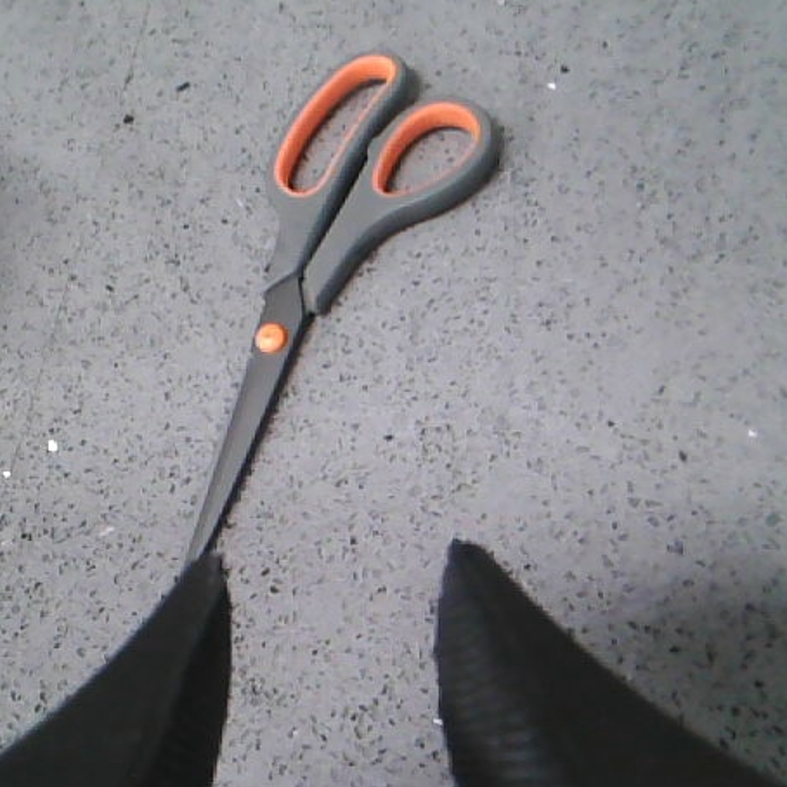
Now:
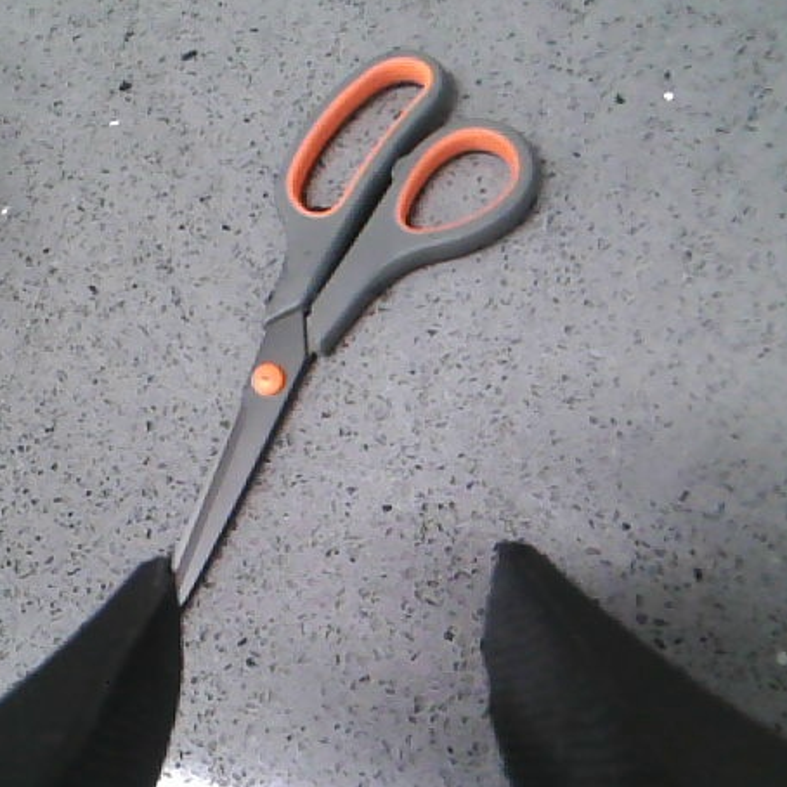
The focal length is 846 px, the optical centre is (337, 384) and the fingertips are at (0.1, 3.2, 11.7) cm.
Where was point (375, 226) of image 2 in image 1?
[355, 196]
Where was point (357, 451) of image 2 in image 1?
[358, 392]
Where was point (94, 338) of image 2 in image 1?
[113, 329]
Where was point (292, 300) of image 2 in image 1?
[287, 268]
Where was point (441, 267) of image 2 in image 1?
[419, 227]
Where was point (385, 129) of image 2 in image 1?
[358, 118]
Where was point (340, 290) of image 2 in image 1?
[330, 254]
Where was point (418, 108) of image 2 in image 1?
[385, 95]
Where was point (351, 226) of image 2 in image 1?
[334, 199]
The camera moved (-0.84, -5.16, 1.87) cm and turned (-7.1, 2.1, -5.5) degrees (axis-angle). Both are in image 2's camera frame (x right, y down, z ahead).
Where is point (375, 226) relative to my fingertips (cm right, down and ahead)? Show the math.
In image 1: (355, 196)
Lens distortion: small
Corrected for the turn = (355, 196) rotated by (7.1, -2.1, 5.5) degrees = (348, 84)
Shift in y = 84 - 226 = -142 px
Pixels from centre = 84 - 384 = -300 px
Depth = (focal length × move down - pixels from centre × move ahead) / shift = (846 × (-5.16) - (-300) × 1.87) / (-142) = (-4365.36 - (-561)) / (-142) = -3804.36 / (-142) = 26.8 cm
Right of the camera = (x - centre x) × depth / focal length = (375 - 337) × 26.8 / 846 = 1.2 cm
Down from the camera = (y - centre y) × depth / focal length = (226 - 384) × 26.8 / 846 = -5.0 cm
From the fingertips = (right, down, depth) - fingertips = (1.2, -5.0, 26.8) - (0.1, 3.2, 11.7) = (1.1, -8.2, 15.1) cm
Would closing now pinch that exact spot? no
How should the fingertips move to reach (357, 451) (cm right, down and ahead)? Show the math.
In image 1: (358, 392)
Lens distortion: small
Corrected for the turn = (358, 392) rotated by (7.1, -2.1, 5.5) degrees = (331, 287)
Shift in y = 287 - 451 = -164 px
Pixels from centre = 287 - 384 = -97 px
Depth = (focal length × move down - pixels from centre × move ahead) / shift = (846 × (-5.16) - (-97) × 1.87) / (-164) = (-4365.36 - (-181.39)) / (-164) = -4183.97 / (-164) = 25.5 cm
Right of the camera = (x - centre x) × depth / focal length = (357 - 337) × 25.5 / 846 = 0.6 cm
Down from the camera = (y - centre y) × depth / focal length = (451 - 384) × 25.5 / 846 = 2.0 cm
From the fingertips = (right, down, depth) - fingertips = (0.6, 2.0, 25.5) - (0.1, 3.2, 11.7) = (0.5, -1.2, 13.8) cm
Would closing now pinch that exact spot? no
